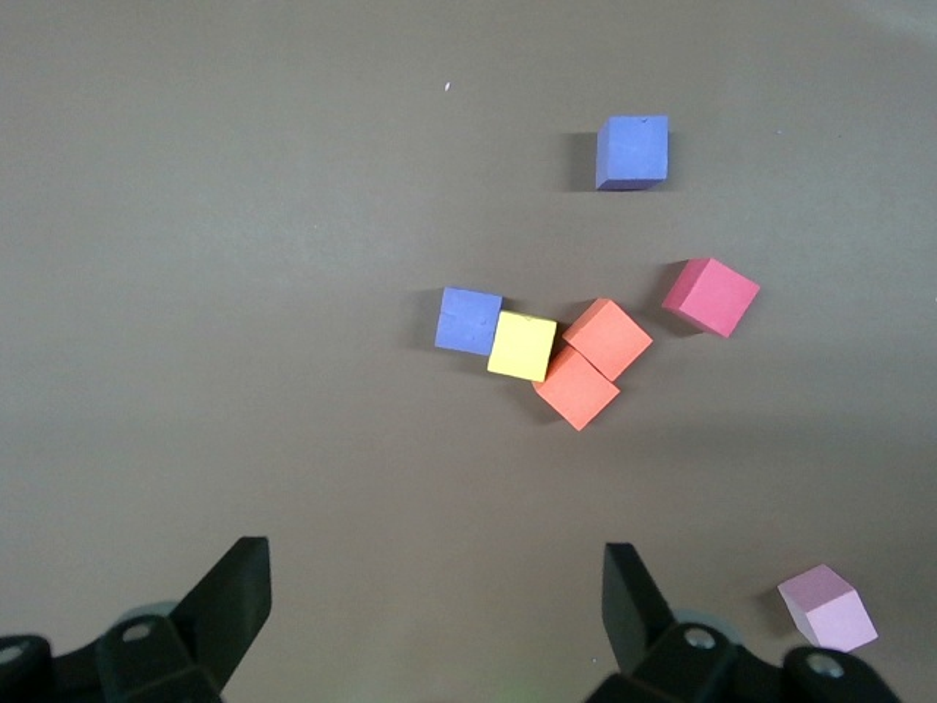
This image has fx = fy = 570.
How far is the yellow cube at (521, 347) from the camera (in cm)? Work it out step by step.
Real span ≈ 6.3 cm
Opposite edges: (515, 377), (528, 317)
Span in the image = √((528 - 515)² + (377 - 317)²) = 61 px
Depth = focal length × real span / span in the image = 570 × 6.3 / 61 = 58.9 cm
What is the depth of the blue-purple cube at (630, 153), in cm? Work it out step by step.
Real span ≈ 6.6 cm
Opposite edges: (598, 153), (666, 153)
Span in the image = 666 - 598 = 68 px
Depth = focal length × real span / span in the image = 570 × 6.6 / 68 = 55.3 cm
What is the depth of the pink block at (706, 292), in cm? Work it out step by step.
Real span ≈ 7.4 cm
Opposite edges: (679, 277), (742, 314)
Span in the image = √((742 - 679)² + (314 - 277)²) = 73 px
Depth = focal length × real span / span in the image = 570 × 7.4 / 73 = 57.8 cm
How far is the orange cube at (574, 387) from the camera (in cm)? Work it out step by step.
Real span ≈ 7.1 cm
Opposite edges: (550, 364), (599, 412)
Span in the image = √((599 - 550)² + (412 - 364)²) = 69 px
Depth = focal length × real span / span in the image = 570 × 7.1 / 69 = 58.7 cm
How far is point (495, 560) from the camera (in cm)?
67.3
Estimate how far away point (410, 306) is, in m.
0.637
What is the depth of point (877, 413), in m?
0.642
